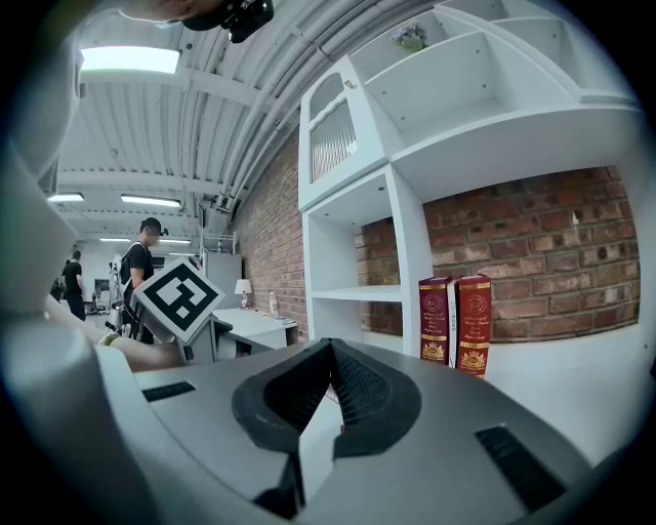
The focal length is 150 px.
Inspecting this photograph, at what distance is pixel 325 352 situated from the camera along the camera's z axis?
3.76 inches

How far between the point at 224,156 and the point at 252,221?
3.859 ft

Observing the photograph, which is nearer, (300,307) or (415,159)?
(415,159)

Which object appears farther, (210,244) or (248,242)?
(210,244)

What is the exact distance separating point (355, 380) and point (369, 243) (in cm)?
60.2

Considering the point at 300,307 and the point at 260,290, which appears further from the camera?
the point at 260,290

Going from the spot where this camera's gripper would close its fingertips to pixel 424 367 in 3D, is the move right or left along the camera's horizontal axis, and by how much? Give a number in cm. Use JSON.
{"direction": "right", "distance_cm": 5.5}

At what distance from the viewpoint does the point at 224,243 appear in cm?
260.3

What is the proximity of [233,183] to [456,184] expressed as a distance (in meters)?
2.98

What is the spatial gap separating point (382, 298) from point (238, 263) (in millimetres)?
2328

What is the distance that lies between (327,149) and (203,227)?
443.2 cm

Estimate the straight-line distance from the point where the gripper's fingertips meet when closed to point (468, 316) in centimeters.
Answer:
23.8

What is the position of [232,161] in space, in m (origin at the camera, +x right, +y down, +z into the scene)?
(-1.203, -1.244, 1.499)

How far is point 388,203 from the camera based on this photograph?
39.5 centimetres

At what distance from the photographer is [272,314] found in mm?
1212

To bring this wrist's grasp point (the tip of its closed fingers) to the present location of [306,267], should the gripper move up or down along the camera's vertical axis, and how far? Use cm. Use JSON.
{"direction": "up", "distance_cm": 4.2}

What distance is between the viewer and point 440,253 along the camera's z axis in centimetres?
43.8

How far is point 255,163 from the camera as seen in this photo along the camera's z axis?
5.225 ft

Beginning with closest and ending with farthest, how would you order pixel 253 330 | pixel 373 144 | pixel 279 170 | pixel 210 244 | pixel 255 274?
pixel 373 144 → pixel 253 330 → pixel 279 170 → pixel 255 274 → pixel 210 244

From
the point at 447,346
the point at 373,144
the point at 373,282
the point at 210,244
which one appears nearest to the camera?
the point at 447,346

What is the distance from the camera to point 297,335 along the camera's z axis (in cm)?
104.5

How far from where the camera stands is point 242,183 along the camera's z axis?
192.6 centimetres

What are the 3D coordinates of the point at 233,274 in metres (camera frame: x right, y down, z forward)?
(-1.396, 0.157, 1.999)

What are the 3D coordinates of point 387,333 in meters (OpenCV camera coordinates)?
(0.228, 0.280, 0.564)

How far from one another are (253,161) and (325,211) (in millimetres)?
1926

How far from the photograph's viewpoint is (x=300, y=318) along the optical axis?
101.9cm

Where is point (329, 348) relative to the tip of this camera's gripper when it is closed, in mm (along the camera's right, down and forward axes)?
(6, 5, -8)
